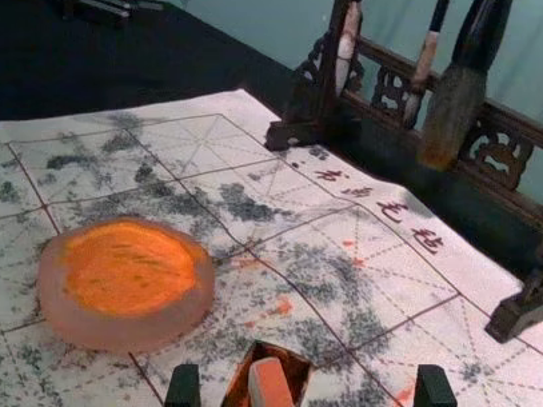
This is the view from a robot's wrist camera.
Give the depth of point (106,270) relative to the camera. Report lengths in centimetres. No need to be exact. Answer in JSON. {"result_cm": 29}
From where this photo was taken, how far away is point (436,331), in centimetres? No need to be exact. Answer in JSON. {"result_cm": 30}
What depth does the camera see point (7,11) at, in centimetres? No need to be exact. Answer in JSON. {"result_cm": 71}
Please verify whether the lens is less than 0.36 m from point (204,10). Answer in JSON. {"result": false}
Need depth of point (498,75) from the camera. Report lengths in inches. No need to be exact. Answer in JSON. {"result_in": 18}
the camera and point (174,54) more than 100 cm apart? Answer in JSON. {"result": false}
